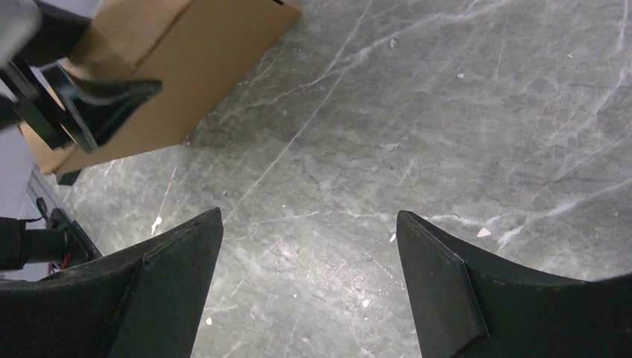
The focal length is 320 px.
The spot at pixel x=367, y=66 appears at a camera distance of 32.9 centimeters.
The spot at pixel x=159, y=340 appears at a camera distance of 9.2 centimeters.
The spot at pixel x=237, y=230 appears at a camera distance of 39.5 centimeters.
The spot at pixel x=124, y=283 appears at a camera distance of 7.6 centimeters.
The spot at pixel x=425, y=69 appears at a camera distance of 29.6 centimeters.
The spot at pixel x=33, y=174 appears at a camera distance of 77.3 centimeters.
